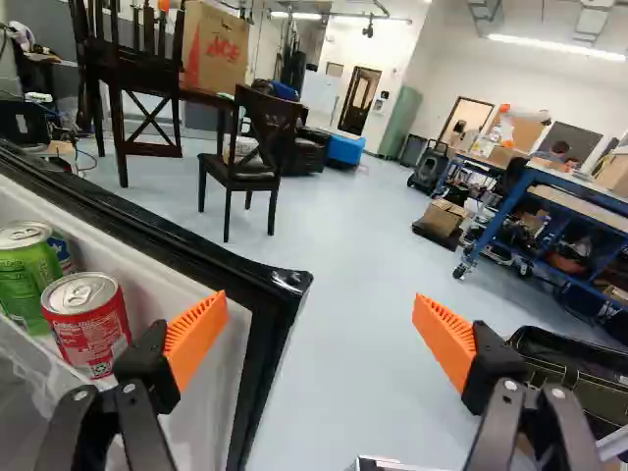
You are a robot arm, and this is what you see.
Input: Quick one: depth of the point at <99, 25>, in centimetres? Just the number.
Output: 143.1
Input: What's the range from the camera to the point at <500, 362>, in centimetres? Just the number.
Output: 10.8
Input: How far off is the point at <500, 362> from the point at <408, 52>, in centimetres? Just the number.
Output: 741.2
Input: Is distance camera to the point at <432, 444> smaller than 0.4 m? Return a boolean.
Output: false
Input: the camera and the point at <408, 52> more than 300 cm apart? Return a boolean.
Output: true
